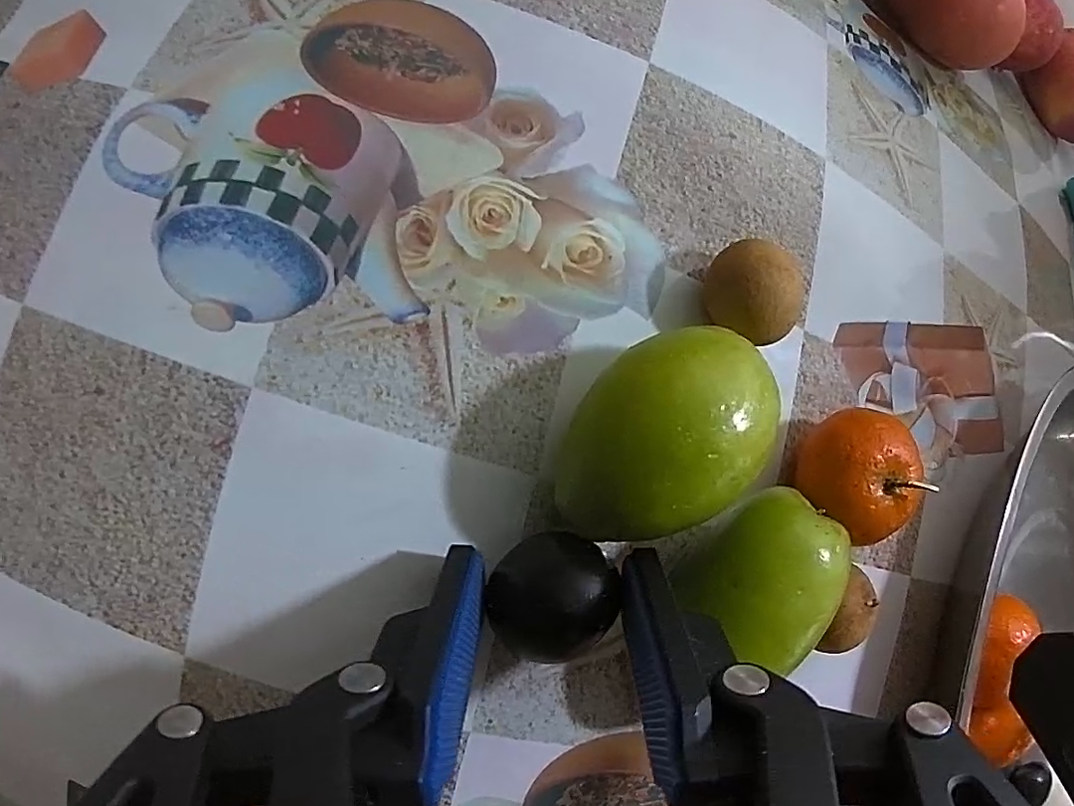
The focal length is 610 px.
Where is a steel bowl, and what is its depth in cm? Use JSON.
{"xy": [1063, 534], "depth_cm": 21.0}
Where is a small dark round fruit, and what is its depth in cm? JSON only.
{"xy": [555, 593], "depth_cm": 11.3}
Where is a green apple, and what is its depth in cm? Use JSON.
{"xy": [676, 426], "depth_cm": 11.2}
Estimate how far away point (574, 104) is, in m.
0.152
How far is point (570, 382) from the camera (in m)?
0.144
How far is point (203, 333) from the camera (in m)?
0.119
